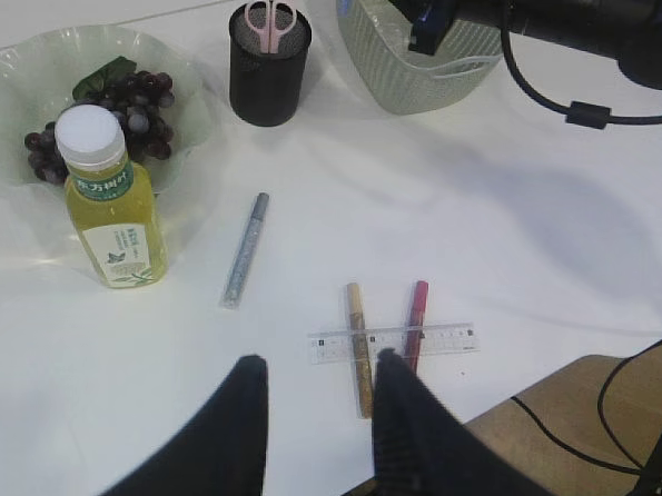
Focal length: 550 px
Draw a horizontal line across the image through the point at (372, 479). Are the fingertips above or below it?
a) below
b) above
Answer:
b
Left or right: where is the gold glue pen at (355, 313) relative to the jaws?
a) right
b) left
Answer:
a
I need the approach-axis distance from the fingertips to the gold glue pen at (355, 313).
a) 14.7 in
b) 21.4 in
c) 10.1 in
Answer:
a
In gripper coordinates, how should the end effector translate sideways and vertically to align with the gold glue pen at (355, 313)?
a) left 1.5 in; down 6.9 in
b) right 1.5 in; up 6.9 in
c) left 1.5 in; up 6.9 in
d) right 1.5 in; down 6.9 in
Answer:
d
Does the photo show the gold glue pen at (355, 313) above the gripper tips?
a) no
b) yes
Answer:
b
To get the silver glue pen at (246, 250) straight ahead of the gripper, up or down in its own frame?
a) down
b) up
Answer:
a
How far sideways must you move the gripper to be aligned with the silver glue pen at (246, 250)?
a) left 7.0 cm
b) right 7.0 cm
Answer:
a
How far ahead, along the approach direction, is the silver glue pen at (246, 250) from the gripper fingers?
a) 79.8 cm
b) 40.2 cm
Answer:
b
